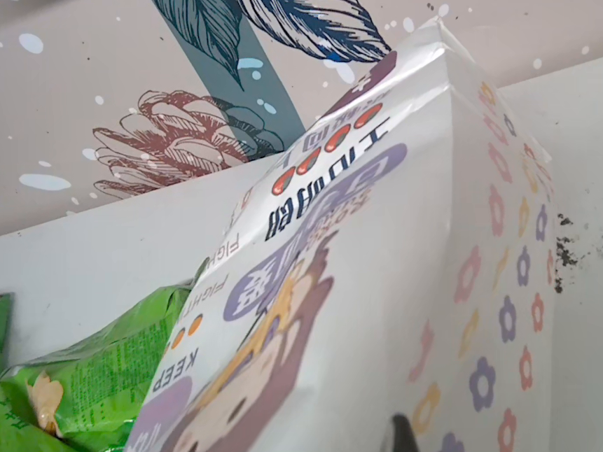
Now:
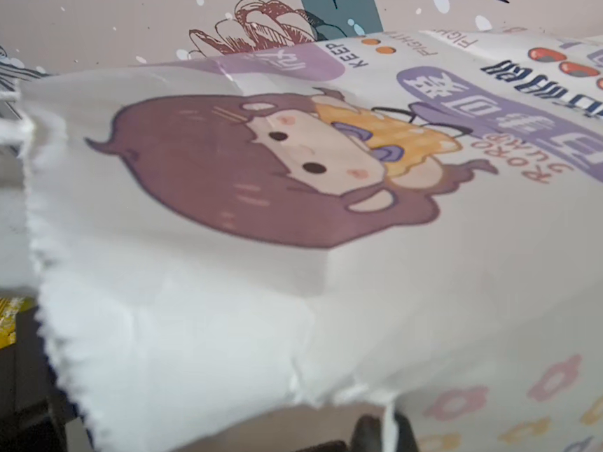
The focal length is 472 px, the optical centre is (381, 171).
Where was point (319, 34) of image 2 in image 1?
[230, 117]
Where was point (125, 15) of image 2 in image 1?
[19, 123]
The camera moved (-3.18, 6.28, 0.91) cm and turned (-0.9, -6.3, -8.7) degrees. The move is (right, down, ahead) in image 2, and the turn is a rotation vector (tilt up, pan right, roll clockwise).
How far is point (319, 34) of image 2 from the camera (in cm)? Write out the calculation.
Same point in image 1: (230, 117)
Lens distortion: small, but non-square pixels can throw off triangulation
Depth ≈ 57.2 cm
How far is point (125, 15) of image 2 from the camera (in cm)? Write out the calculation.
Same point in image 1: (19, 123)
Lens distortion: small, but non-square pixels can throw off triangulation
Depth ≈ 60.8 cm
